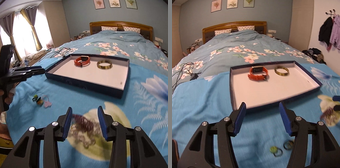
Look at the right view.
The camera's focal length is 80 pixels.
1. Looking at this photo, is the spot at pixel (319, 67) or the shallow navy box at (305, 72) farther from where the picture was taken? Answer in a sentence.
Of the spot at pixel (319, 67) and the shallow navy box at (305, 72), the one farther from the camera is the spot at pixel (319, 67).
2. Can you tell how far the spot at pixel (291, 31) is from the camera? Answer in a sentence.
The estimated depth of the spot at pixel (291, 31) from the camera is 1933 mm.
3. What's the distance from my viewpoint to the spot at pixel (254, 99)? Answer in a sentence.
The photo places the spot at pixel (254, 99) at a depth of 210 mm.
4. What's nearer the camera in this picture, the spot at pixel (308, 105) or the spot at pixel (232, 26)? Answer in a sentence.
When the spot at pixel (308, 105) and the spot at pixel (232, 26) are compared by distance to the camera, the closer is the spot at pixel (308, 105).
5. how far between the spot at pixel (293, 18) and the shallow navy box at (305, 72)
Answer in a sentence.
The actual distance between the spot at pixel (293, 18) and the shallow navy box at (305, 72) is close to 2552 mm.
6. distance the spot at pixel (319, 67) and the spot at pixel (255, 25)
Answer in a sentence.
As the crow flies, the spot at pixel (319, 67) to the spot at pixel (255, 25) is 2012 mm.
